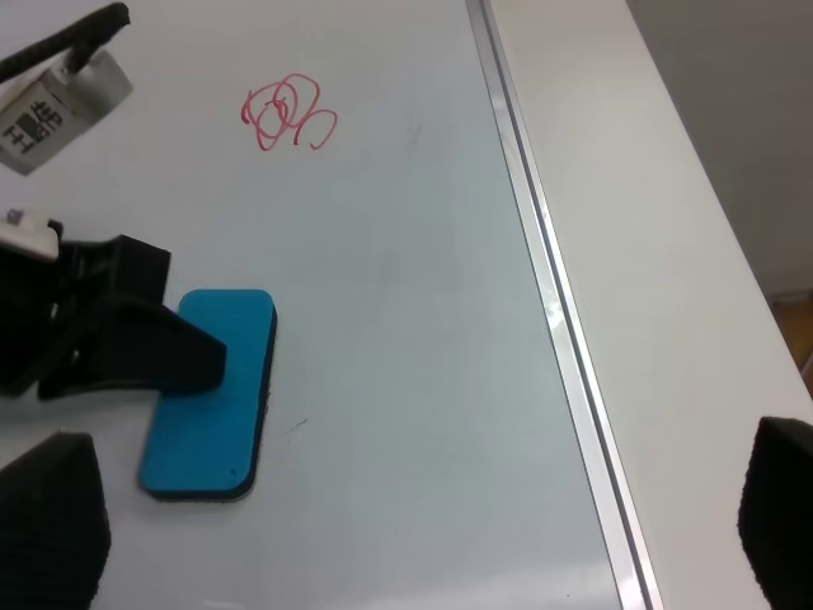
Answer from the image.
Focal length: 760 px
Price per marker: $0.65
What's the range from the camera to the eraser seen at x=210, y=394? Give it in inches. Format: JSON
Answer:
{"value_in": 16.0}
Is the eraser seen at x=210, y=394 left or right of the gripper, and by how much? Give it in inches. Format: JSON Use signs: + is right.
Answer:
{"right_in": -4.2}
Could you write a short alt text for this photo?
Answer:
A black gripper reaches over a blue rectangular eraser on a whiteboard marked with a red scribble.
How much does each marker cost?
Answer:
$0.65 per marker
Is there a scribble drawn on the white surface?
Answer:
Yes, there is a loopy scribble near the top of the white surface.
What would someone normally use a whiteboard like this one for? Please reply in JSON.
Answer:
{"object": "whiteboard", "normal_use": "writing and drawing with markers that can be wiped off"}
